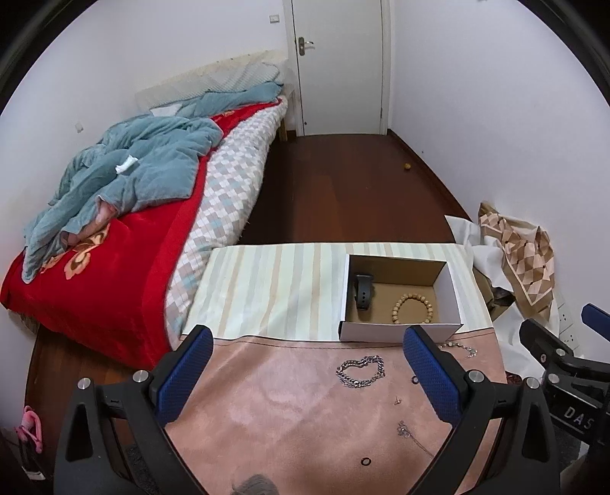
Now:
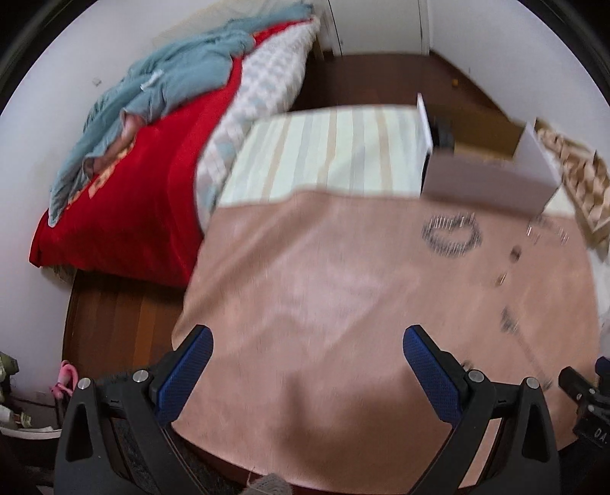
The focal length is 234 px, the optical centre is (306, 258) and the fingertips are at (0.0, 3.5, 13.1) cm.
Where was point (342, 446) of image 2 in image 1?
out of view
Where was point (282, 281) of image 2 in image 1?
[235, 403]
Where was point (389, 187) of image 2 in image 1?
[314, 336]
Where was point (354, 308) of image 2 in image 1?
[285, 423]
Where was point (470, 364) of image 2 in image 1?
[368, 459]
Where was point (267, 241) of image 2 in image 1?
[223, 374]
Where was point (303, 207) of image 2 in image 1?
[248, 350]
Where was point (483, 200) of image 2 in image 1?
[392, 342]
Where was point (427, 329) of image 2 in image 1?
[336, 439]
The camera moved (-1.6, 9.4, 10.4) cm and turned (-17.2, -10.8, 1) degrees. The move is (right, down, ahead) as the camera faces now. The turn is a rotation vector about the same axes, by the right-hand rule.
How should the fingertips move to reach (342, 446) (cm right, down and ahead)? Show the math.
Match in image 1: out of view, so can't triangulate
Estimated depth ~ 15.6 cm
Right of the camera ~ 3.2 cm
Down from the camera ~ 16.7 cm
Offset = (right, down, depth) - fingertips = (3.2, 16.7, 15.6) - (0.0, 3.5, 13.1) = (3.2, 13.2, 2.5) cm
Is that point where the fingertips would close? no
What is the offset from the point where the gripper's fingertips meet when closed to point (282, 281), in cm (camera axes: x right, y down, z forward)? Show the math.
Match in image 1: (235, 403)
Lens distortion: too large to triangulate
Estimated depth ~ 23.7 cm
Right of the camera = (x - centre x) * depth / focal length = (282 - 306) * 23.7 / 234 = -2.4 cm
Down from the camera = (y - centre y) * depth / focal length = (281 - 258) * 23.7 / 234 = 2.3 cm
Offset = (right, down, depth) - fingertips = (-2.4, 2.3, 23.7) - (0.0, 3.5, 13.1) = (-2.4, -1.2, 10.6) cm
Is that point where the fingertips would close? no
